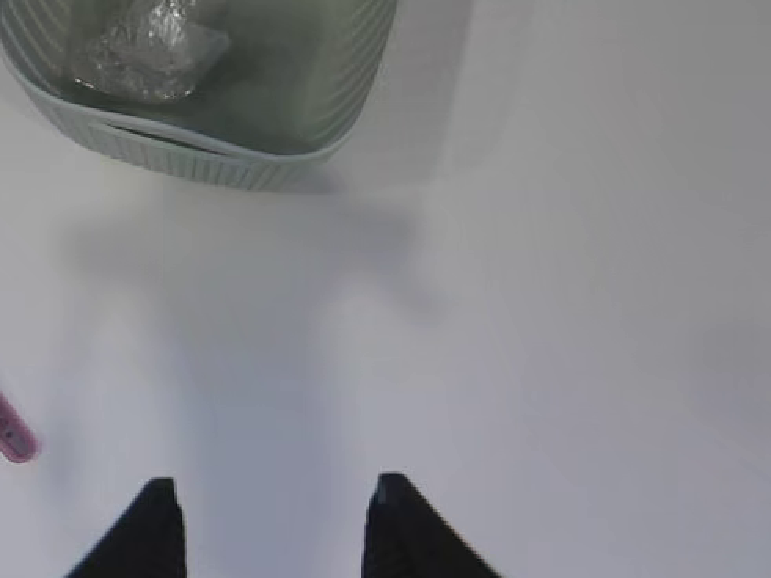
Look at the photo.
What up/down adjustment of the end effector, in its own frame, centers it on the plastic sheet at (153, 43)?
up: 4.8 cm
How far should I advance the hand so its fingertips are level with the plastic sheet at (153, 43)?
roughly 28.3 cm
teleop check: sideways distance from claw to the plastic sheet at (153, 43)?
left: 4.9 cm
